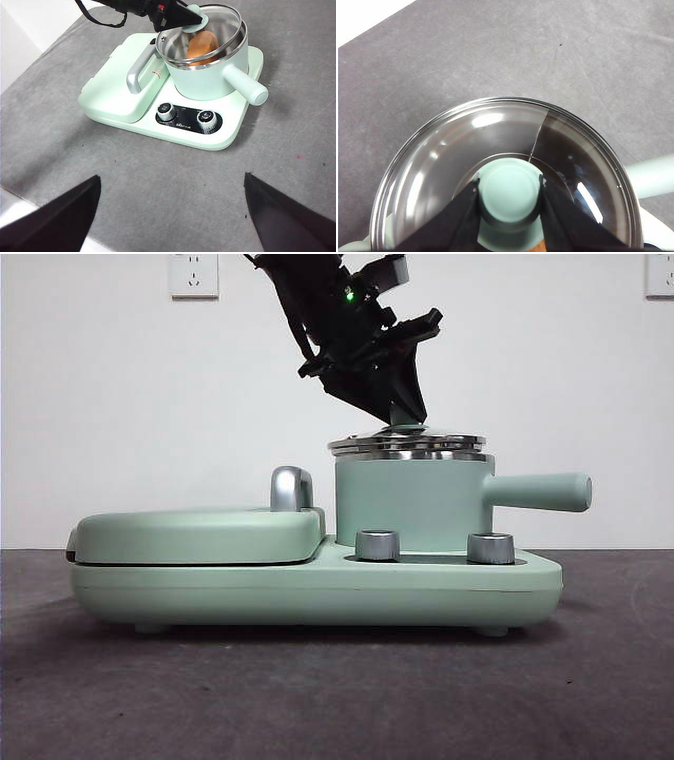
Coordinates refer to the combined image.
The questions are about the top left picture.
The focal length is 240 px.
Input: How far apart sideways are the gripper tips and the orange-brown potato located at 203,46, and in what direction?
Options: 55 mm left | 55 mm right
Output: 55 mm right
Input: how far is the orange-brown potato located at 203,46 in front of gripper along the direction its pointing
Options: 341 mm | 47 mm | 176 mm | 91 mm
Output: 341 mm
